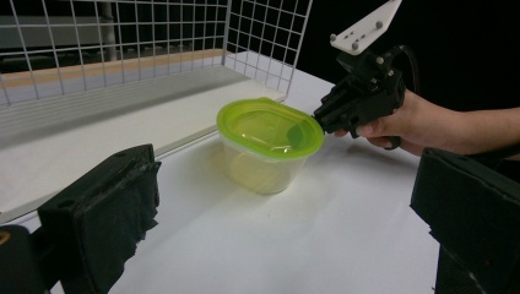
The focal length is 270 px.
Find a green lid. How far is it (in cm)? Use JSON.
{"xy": [270, 128], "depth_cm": 30.6}
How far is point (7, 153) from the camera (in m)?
0.228
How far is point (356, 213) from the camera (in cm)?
27.3
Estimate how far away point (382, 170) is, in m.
0.350
